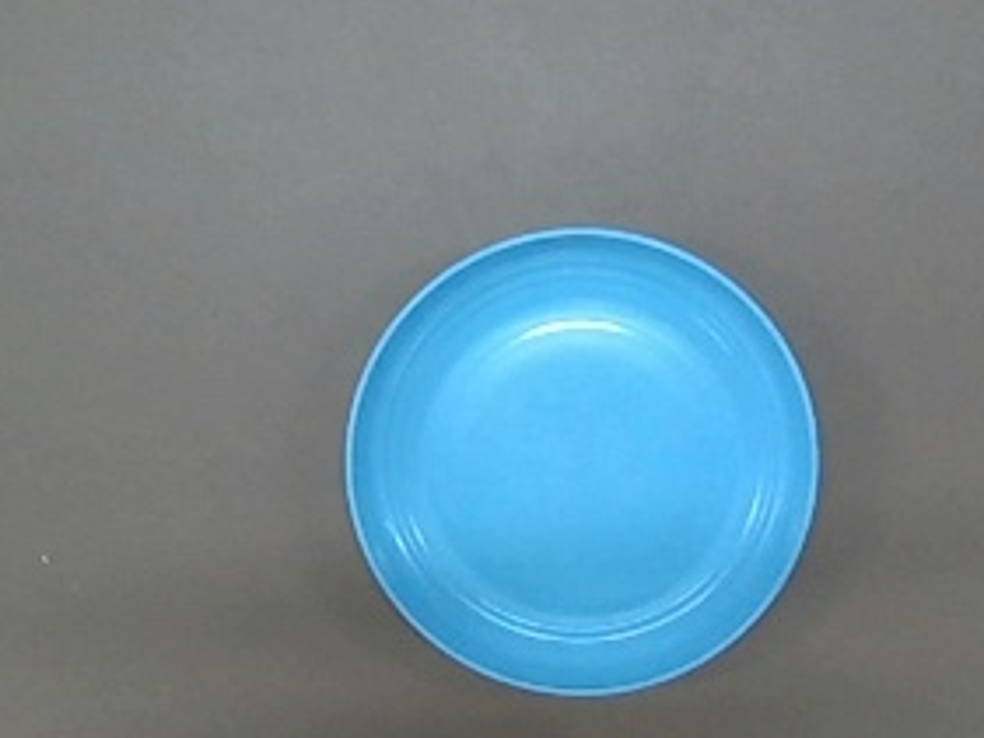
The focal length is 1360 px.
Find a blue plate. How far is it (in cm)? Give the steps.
Location: (583, 445)
Edge pixels: (348, 463), (817, 463)
Size in the image = 817 - 348 = 469 px
Actual size ≈ 19.7 cm
Depth = focal length × actual size / size in the image = 1360 × 19.7 / 469 = 57.1 cm
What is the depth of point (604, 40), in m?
0.573
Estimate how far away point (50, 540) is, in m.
0.600
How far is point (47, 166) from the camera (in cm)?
58.2
